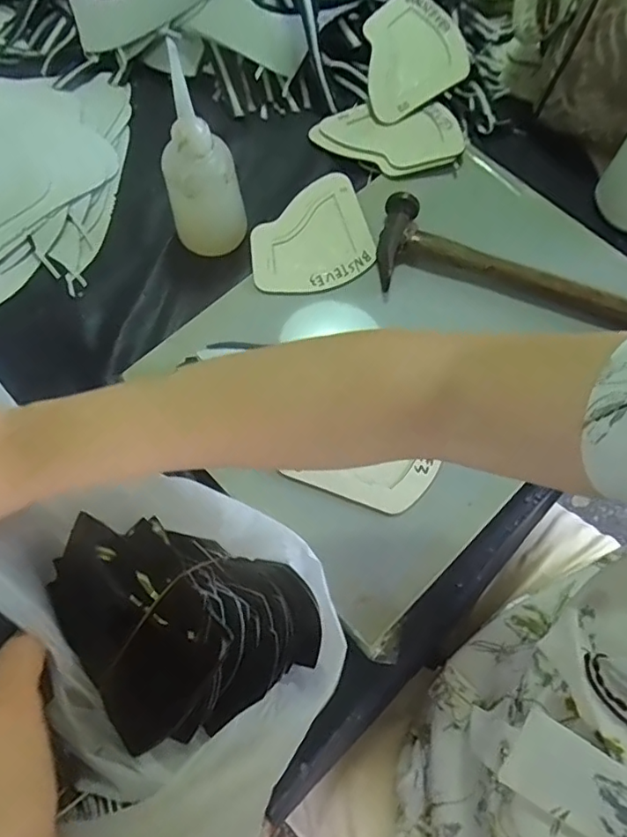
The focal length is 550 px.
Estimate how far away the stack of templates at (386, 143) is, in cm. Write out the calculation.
Edge pixels: (309, 138), (463, 134)
Real size ≈ 15.4 cm
Size in the image = √((463 - 309)² + (138 - 134)²) = 154 px
Distance = focal length × real size / size in the image = 550 × 15.4 / 154 = 55.0 cm
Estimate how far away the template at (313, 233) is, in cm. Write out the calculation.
Edge pixels: (250, 244), (375, 245)
Real size ≈ 11.5 cm
Size in the image = √((375 - 250)² + (245 - 244)²) = 125 px
Distance = focal length × real size / size in the image = 550 × 11.5 / 125 = 50.6 cm
